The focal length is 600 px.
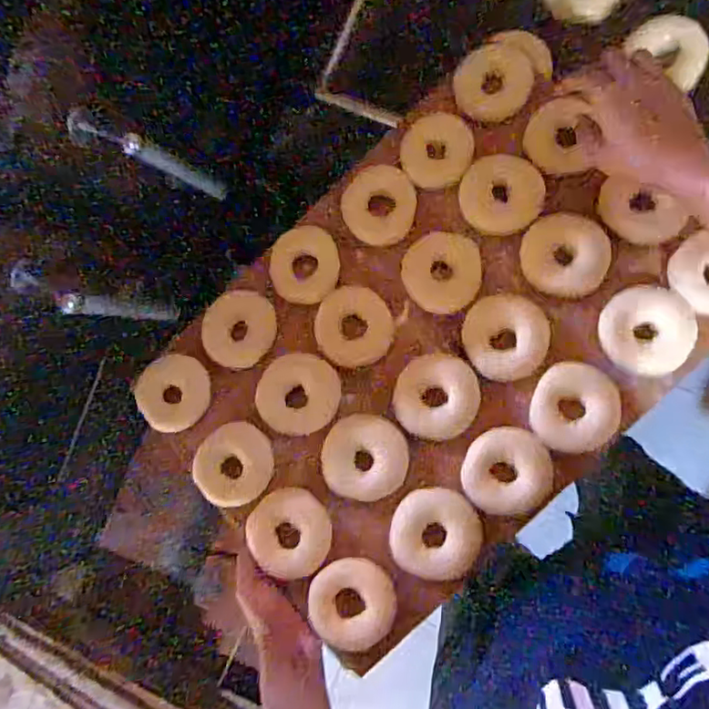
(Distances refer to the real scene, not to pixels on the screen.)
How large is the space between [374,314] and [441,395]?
11.9 centimetres

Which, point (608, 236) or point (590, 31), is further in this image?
point (590, 31)

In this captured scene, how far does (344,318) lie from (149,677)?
572 mm

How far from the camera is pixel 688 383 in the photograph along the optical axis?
24.66 inches

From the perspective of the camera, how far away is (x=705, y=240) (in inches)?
24.14

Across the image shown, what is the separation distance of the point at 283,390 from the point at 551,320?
0.302 metres

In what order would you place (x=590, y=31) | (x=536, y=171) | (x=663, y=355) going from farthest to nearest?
(x=590, y=31), (x=536, y=171), (x=663, y=355)

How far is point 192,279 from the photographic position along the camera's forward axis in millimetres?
694

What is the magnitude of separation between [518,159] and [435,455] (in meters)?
0.345

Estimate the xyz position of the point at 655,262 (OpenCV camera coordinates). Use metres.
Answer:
(0.316, -0.097, 0.632)

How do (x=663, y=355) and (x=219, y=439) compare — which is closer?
(x=663, y=355)

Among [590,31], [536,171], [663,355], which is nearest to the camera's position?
[663,355]

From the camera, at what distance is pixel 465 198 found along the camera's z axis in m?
0.690

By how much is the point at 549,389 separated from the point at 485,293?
4.92 inches

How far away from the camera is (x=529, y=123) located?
0.679 metres

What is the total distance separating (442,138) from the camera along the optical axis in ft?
2.318

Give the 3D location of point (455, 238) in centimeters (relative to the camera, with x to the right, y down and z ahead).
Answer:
(11.4, -13.2, 68.4)

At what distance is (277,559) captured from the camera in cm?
63.9

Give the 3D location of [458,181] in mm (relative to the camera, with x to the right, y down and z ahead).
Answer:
(121, -199, 695)

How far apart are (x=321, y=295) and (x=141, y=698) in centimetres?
60.6

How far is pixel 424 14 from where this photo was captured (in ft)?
2.546

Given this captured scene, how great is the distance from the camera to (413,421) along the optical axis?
649 mm

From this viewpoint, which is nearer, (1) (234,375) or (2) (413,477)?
(2) (413,477)
